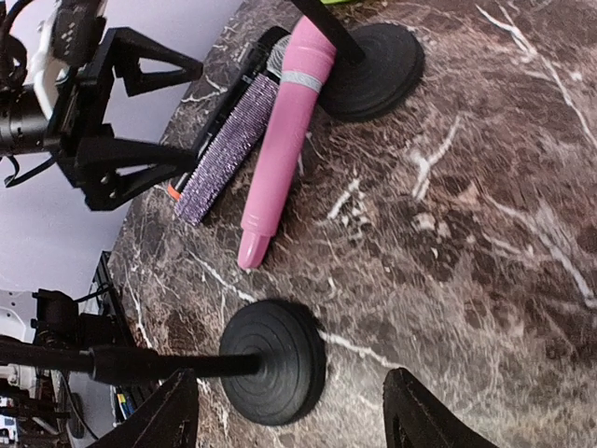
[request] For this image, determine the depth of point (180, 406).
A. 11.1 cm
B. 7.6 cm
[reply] B
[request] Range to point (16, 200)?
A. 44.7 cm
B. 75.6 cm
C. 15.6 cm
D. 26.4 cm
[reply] A
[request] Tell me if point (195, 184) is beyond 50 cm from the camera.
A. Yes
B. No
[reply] B
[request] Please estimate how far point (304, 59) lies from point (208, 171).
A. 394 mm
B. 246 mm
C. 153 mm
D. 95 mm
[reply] C
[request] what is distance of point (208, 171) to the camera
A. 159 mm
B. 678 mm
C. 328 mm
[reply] C
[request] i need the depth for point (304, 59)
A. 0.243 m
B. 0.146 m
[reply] A
